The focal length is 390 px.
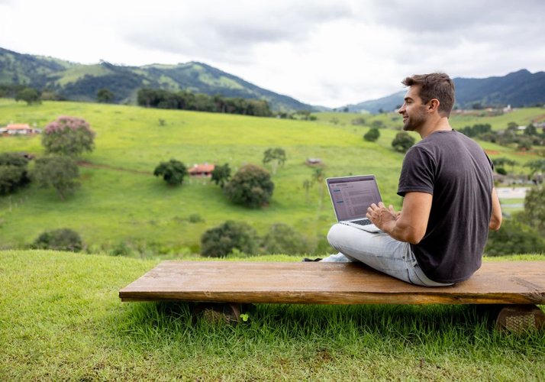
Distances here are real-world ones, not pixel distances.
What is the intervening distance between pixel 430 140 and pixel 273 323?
7.69ft

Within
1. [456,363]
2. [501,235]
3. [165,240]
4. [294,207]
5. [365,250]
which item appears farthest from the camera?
[294,207]

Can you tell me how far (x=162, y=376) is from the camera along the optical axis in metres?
3.28

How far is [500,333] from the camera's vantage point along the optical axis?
12.4ft

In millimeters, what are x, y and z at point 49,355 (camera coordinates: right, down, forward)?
(-2046, 1507, 3582)

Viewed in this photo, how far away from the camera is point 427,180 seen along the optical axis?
10.7 feet

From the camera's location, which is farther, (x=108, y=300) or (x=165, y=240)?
(x=165, y=240)

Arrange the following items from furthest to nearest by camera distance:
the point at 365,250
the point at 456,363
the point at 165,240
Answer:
the point at 165,240 → the point at 365,250 → the point at 456,363

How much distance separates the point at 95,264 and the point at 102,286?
1.11 meters

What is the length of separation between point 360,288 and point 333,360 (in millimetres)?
694

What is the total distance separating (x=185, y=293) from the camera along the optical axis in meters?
3.67

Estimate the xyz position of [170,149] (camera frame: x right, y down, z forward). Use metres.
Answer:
(-19.71, -8.05, 75.62)

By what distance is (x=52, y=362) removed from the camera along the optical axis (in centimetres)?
347

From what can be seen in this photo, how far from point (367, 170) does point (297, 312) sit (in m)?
68.4

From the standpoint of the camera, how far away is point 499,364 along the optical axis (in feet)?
11.2

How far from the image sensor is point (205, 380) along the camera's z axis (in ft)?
10.7

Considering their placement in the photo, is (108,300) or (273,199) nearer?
(108,300)

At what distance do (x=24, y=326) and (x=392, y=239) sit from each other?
393cm

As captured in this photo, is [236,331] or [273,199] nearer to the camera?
[236,331]

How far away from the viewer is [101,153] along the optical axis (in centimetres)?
7062

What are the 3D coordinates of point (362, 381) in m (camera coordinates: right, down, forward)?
(0.74, 1.56, 3.21)

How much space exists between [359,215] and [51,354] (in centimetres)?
355

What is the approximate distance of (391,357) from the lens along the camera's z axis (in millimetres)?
3537
